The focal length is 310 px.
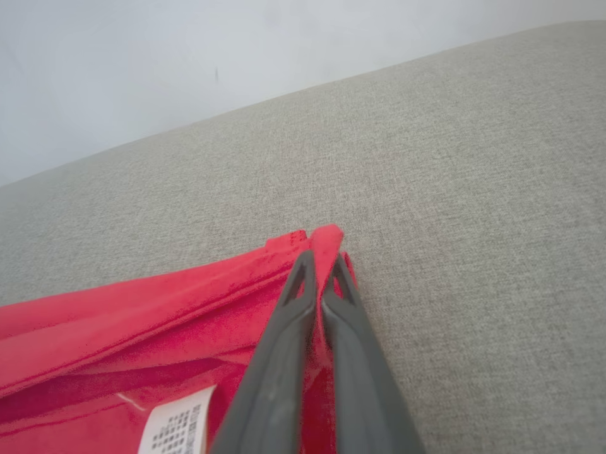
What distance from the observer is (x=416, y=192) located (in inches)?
6.32

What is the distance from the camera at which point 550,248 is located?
116mm

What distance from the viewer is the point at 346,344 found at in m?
0.068

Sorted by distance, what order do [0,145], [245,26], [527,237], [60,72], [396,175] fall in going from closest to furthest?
[527,237], [396,175], [245,26], [60,72], [0,145]

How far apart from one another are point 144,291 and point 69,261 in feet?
0.286

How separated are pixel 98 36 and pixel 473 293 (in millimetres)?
559

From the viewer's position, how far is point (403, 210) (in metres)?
0.155

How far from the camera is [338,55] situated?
17.43 inches

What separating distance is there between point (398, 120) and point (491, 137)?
0.209ft

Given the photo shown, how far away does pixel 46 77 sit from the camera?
1.605 feet

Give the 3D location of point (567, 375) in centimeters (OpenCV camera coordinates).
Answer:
(8.7, 4.8, 8.6)

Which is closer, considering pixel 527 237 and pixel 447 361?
pixel 447 361

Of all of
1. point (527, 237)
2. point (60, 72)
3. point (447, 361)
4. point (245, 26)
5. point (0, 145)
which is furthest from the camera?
point (0, 145)

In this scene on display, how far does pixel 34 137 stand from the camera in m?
0.555

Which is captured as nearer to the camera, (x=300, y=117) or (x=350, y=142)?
(x=350, y=142)

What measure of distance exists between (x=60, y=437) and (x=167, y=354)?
0.055 meters

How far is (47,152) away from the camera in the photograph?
57.3 centimetres

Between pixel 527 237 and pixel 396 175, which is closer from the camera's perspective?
pixel 527 237

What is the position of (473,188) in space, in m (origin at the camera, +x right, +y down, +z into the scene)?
(0.087, -0.020, 0.150)

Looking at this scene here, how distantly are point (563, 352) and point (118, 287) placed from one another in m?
0.210

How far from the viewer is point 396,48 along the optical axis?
1.419 ft

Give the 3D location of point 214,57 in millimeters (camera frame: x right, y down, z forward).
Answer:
(-121, -238, 457)

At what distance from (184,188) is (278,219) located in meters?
0.096
